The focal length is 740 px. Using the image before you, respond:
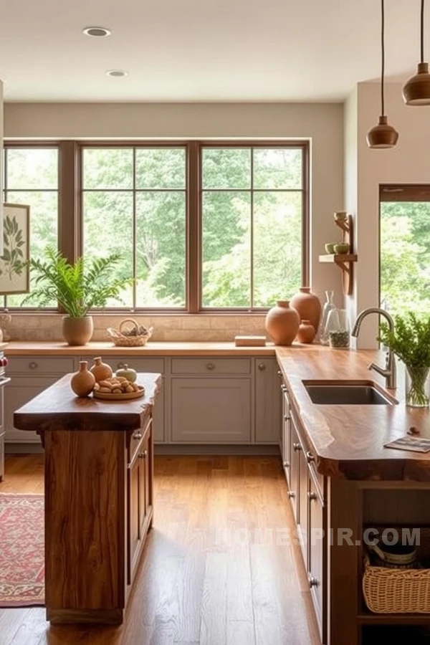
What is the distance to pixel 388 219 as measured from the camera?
221 inches

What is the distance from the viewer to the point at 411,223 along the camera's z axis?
18.5 ft

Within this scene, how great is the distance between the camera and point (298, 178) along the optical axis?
6.27 m

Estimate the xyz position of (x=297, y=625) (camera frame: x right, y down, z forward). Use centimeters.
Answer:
(33, 121, 295)

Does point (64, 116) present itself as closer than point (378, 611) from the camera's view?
No

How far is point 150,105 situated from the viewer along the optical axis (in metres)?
6.06

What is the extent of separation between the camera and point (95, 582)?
292 cm

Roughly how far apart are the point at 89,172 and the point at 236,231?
1340 mm

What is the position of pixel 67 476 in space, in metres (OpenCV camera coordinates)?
(-0.58, 0.61, 2.92)

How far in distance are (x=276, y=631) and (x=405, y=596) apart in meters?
0.70

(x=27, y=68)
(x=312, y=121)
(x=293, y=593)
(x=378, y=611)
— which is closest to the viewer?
(x=378, y=611)

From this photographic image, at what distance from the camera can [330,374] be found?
4.17m

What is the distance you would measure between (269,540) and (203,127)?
138 inches

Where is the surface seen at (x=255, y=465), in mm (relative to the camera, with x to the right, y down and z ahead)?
(298, 1051, 5441)

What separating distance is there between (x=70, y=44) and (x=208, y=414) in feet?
9.12

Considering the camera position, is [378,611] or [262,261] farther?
[262,261]

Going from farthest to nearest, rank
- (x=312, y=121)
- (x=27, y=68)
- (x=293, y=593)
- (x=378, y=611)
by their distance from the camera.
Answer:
1. (x=312, y=121)
2. (x=27, y=68)
3. (x=293, y=593)
4. (x=378, y=611)

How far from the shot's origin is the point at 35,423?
2.87 m

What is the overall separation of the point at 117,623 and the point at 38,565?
0.76m

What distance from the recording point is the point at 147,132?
19.9 feet

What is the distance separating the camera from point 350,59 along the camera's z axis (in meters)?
4.85

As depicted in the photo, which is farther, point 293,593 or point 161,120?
point 161,120

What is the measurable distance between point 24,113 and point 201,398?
275 centimetres
